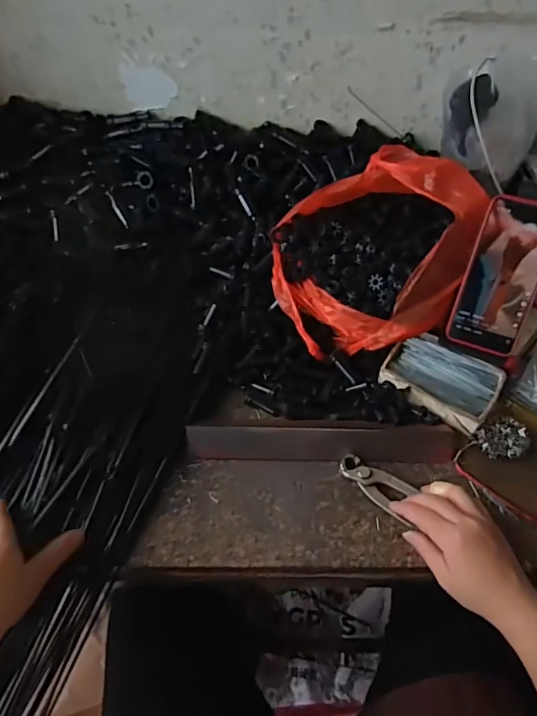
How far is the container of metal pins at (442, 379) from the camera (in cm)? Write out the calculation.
Endpoints: (392, 348), (493, 406)
True size ≈ 13.7 cm
Size in the image = sqrt((493 - 392)^2 + (406 - 348)^2) = 116 px
Focal length ≈ 470 px
Distance from the camera = focal length * true size / size in the image = 470 * 13.7 / 116 = 55.5 cm
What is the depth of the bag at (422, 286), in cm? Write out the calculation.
Endpoints: (272, 235), (477, 235)
True size ≈ 25.1 cm
Size in the image = 477 - 272 = 205 px
Distance from the camera = focal length * true size / size in the image = 470 * 25.1 / 205 = 57.5 cm
